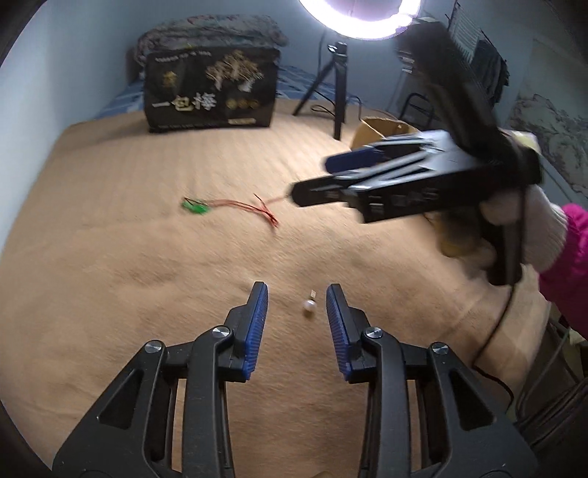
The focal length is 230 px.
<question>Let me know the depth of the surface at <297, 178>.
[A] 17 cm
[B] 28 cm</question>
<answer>B</answer>
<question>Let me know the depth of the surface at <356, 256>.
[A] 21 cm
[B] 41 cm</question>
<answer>A</answer>
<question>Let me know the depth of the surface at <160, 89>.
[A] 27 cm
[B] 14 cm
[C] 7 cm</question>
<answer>A</answer>
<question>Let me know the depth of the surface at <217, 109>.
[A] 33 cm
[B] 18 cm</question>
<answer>A</answer>
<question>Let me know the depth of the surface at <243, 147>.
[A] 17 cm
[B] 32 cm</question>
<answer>B</answer>
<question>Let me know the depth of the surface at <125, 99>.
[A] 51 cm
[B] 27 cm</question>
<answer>A</answer>
